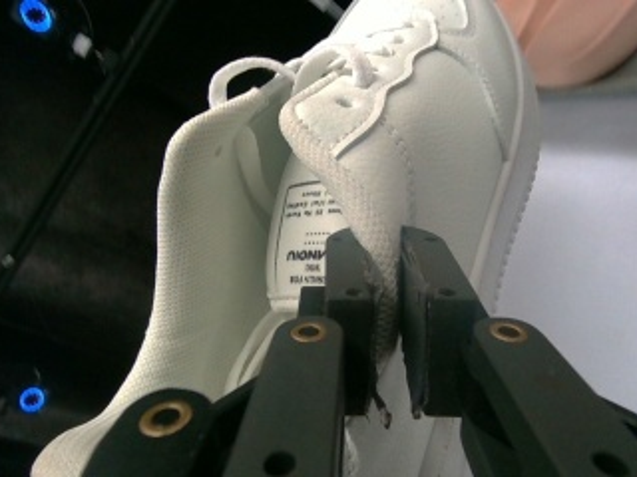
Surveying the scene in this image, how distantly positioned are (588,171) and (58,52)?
1199mm

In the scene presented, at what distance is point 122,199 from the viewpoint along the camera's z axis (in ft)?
3.957

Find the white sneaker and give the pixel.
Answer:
[401,150]

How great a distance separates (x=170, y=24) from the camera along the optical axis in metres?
1.150

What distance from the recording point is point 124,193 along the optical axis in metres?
1.205

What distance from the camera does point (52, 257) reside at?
116.9 centimetres

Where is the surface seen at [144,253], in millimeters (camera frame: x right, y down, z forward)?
(-493, 43, 1258)

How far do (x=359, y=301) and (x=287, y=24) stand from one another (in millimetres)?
1347

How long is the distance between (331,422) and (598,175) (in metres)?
0.288

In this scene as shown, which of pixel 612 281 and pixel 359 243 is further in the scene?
pixel 612 281

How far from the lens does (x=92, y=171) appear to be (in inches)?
45.70

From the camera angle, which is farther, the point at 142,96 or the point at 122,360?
the point at 122,360

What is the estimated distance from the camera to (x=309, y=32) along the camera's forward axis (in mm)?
1289

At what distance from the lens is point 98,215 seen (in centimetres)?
118.8

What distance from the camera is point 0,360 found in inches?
47.32

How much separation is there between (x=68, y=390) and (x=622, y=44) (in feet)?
4.890

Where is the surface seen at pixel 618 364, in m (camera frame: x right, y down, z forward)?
(0.152, 0.064, 0.210)

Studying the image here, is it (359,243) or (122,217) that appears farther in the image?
(122,217)
